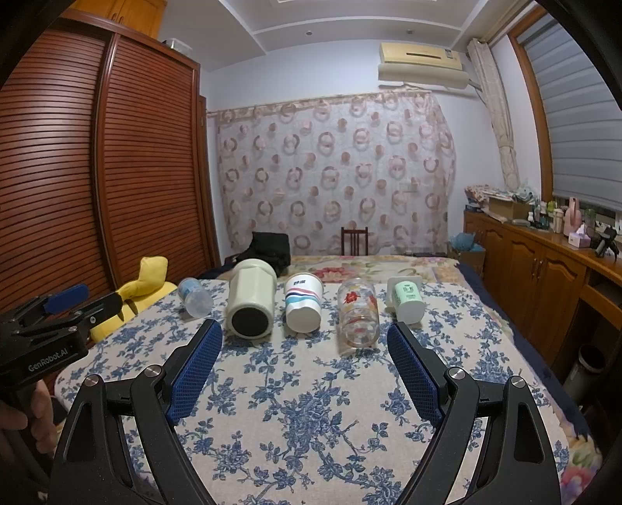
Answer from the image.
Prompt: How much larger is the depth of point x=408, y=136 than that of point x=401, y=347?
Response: 1.68 m

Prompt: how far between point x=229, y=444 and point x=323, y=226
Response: 2.08 m

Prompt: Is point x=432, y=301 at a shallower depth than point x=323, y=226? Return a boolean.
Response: True

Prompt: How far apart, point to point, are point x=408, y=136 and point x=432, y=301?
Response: 1.92 m

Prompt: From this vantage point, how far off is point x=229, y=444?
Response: 0.17 m

